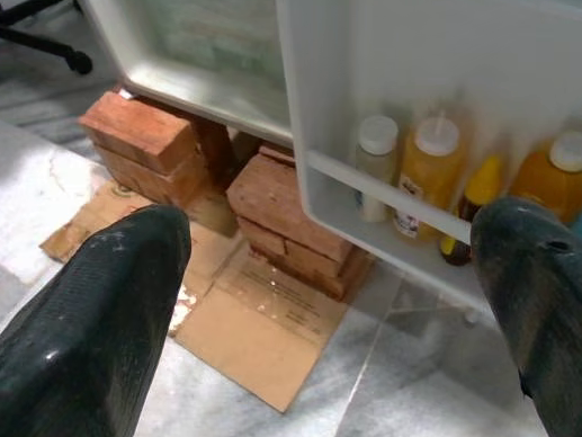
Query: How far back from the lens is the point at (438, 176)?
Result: 410 millimeters
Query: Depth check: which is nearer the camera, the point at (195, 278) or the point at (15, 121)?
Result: the point at (195, 278)
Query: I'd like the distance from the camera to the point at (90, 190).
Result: 989 millimeters
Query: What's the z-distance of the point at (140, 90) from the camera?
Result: 815 millimeters
